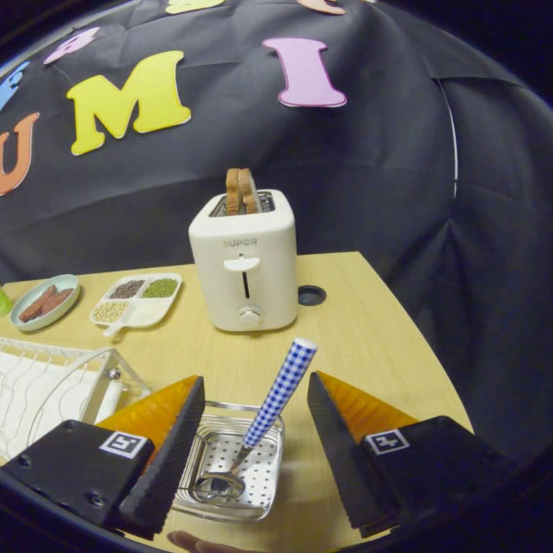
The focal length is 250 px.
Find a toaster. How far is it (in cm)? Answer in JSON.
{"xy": [244, 244], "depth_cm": 24.2}
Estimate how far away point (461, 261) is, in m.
0.492
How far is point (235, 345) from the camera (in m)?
0.304
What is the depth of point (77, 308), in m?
0.411
